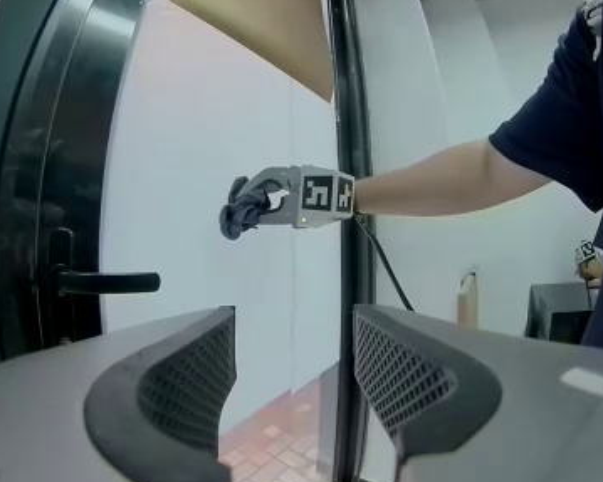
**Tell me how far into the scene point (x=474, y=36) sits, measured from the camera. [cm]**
99.3cm.

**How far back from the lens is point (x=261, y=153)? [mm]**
522mm.

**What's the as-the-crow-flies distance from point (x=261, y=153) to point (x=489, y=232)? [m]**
1.168m.

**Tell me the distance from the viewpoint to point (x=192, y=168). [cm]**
39.3cm.

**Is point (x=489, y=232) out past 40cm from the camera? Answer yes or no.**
Yes.

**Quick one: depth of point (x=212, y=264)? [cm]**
43.9cm.

